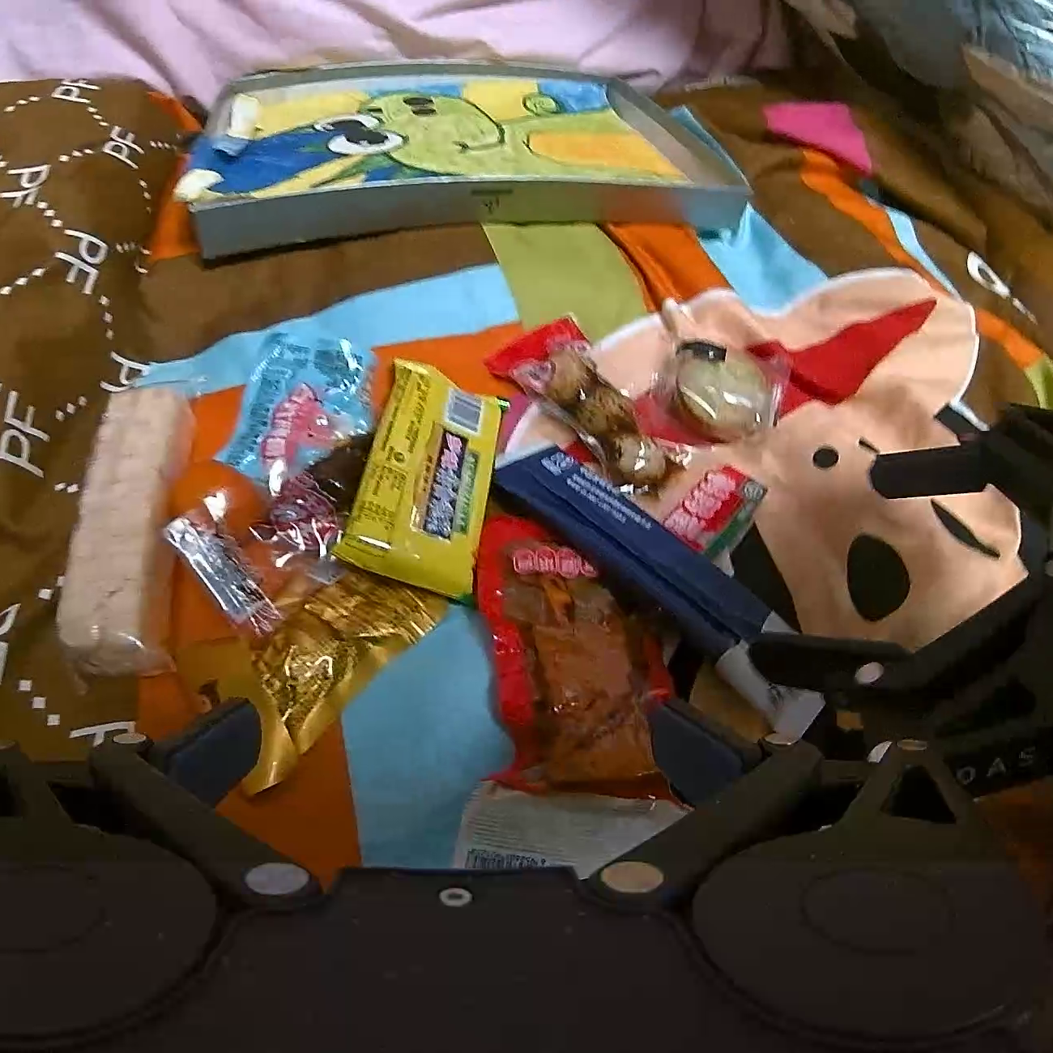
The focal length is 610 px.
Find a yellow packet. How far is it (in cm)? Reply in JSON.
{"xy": [427, 479], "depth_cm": 23.3}
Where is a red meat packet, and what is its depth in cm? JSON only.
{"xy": [571, 657], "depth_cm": 19.7}
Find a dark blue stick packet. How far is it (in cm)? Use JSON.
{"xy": [636, 543], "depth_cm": 22.9}
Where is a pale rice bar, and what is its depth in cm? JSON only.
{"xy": [125, 519], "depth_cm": 19.3}
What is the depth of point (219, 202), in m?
0.261
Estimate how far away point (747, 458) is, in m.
0.276
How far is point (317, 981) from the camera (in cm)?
4.5
